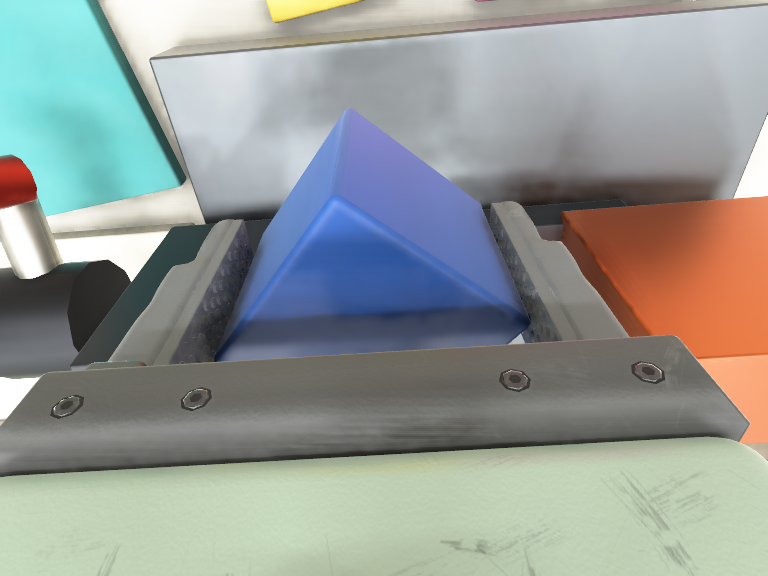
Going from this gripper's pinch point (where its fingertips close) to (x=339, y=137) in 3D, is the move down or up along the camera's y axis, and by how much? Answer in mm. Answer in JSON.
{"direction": "up", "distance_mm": 23}

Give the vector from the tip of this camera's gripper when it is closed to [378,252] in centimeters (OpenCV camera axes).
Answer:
(0.4, 1.1, -6.2)

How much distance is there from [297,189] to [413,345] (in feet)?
0.223

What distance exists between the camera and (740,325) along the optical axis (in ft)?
0.624

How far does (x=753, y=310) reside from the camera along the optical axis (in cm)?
19.7

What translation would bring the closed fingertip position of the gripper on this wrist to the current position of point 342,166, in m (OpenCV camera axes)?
(-0.004, -0.010, -0.056)

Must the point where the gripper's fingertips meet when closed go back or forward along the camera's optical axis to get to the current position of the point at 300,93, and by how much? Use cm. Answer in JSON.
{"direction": "forward", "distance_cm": 10.0}

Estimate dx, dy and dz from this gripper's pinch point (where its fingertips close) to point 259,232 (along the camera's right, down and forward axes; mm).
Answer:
(-74, -17, 126)

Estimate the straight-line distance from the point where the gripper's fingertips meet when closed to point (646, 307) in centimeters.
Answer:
13.2

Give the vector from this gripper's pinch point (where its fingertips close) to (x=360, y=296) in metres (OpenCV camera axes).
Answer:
(0.000, 0.021, -0.055)

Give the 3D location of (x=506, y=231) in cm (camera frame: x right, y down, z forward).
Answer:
(3.7, -1.7, 13.9)

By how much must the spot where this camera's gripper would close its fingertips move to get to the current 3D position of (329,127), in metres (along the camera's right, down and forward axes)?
(-0.028, -0.078, 0.112)

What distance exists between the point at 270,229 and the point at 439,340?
0.077m

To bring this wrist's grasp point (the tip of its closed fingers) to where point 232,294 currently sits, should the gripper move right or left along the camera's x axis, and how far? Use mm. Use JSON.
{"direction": "left", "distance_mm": 41}

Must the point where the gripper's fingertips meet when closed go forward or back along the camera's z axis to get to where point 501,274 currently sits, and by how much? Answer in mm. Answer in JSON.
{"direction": "back", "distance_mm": 38}

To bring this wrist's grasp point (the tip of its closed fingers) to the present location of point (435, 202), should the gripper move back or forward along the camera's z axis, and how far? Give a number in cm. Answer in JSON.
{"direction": "back", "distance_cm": 3.0}

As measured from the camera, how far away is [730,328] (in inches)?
7.45

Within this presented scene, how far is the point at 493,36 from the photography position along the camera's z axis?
24.7 cm

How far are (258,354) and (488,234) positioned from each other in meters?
0.079

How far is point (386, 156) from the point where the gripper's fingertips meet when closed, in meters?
0.035
